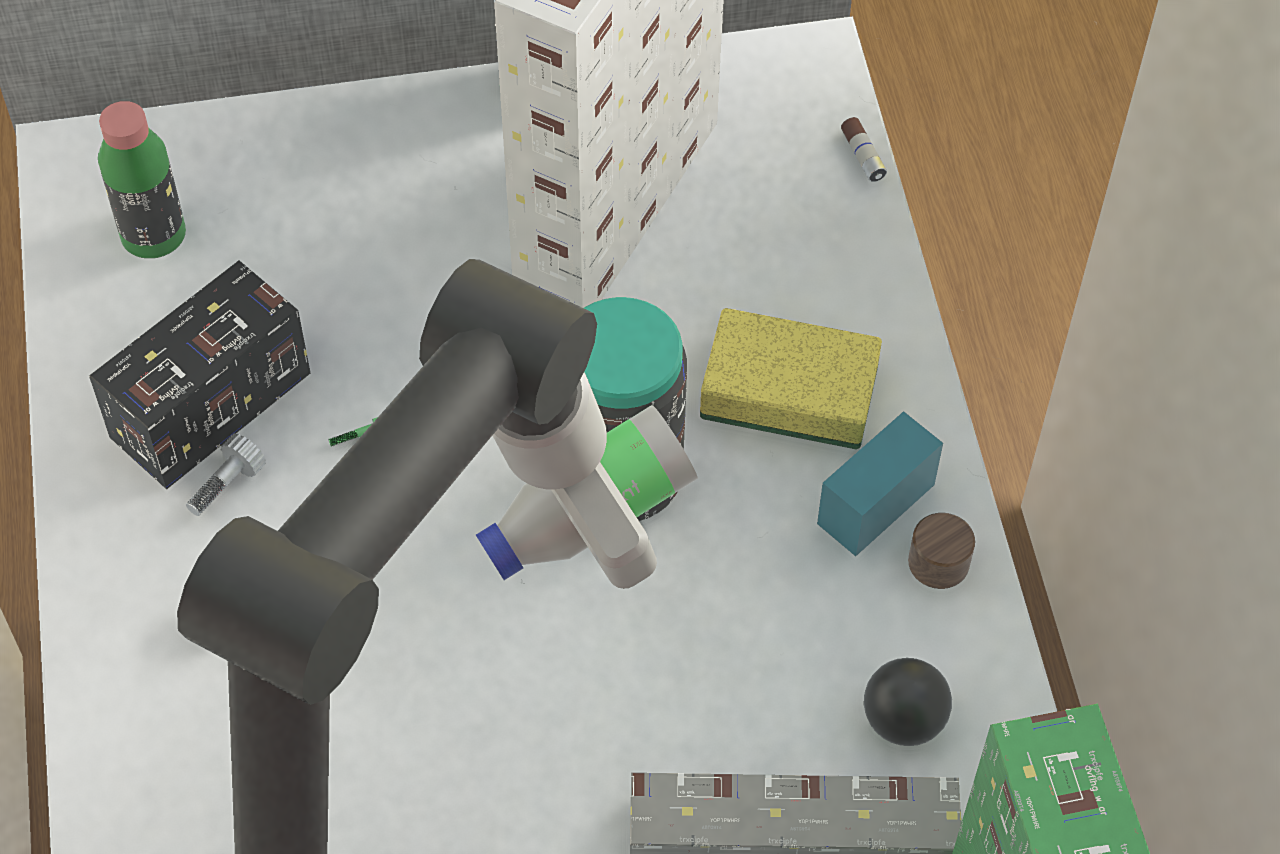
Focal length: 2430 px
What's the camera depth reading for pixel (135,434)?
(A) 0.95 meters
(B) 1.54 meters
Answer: (B)
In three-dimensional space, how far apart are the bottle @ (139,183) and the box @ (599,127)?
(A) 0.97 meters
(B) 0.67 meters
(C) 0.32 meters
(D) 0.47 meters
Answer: (C)
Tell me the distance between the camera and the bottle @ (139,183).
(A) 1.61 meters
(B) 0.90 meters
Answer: (A)
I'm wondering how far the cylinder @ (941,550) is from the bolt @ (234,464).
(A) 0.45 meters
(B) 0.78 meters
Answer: (A)
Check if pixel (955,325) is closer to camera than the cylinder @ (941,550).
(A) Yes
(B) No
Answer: (B)
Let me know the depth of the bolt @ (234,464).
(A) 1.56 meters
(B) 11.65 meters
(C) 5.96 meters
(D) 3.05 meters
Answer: (A)
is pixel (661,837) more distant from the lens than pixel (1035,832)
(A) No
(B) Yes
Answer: (B)
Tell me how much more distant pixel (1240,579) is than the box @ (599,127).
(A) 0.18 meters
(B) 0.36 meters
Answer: (B)
